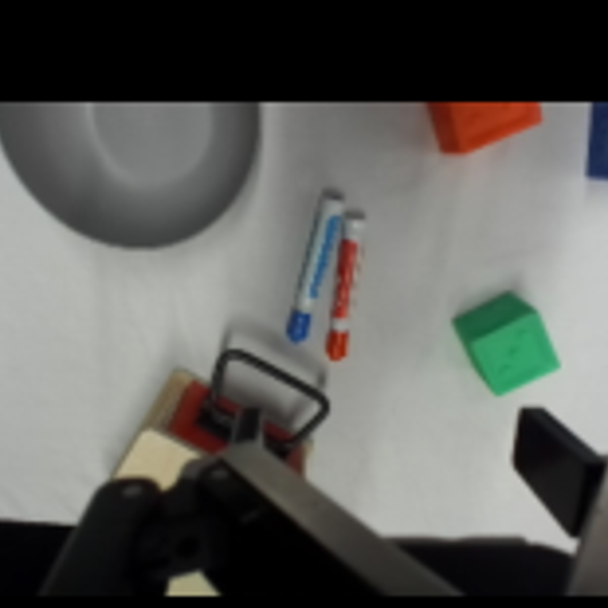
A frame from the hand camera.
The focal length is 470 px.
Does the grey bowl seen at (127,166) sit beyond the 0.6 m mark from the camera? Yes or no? no
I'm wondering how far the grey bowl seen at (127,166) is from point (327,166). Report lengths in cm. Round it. 15
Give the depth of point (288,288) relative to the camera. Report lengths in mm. 405
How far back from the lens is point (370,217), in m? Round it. 0.39
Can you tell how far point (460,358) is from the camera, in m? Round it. 0.42
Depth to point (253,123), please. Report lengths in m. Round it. 0.34
